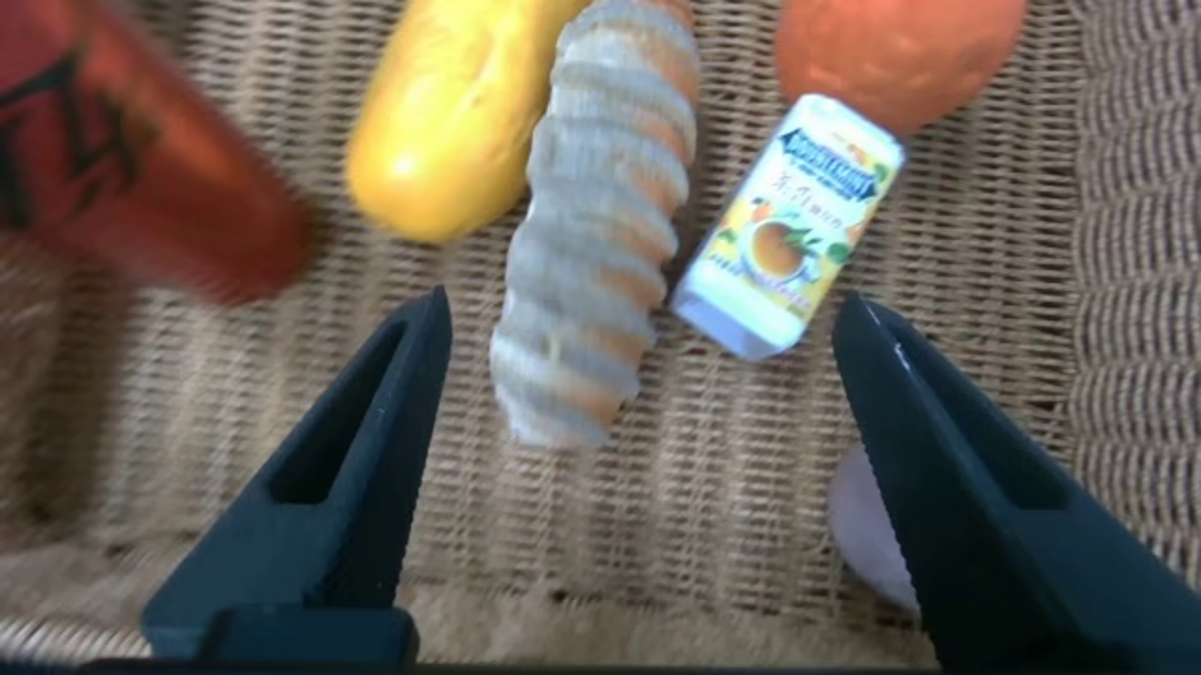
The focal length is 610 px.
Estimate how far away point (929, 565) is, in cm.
9.2
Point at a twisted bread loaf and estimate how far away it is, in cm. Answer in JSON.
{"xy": [592, 244], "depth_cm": 17.0}
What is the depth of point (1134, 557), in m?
0.07
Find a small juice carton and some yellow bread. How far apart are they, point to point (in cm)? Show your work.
Small juice carton: pixel (789, 224), depth ~ 19.5 cm
Yellow bread: pixel (451, 113), depth ~ 17.9 cm
Offset in the image plane ~ 10.8 cm
Depth offset = 19.5 - 17.9 = 1.6 cm
Total distance = sqrt(offset in the image plane**2 + depth offset**2) = sqrt(10.8**2 + 1.6**2) = 10.9 cm
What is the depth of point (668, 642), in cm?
19.8
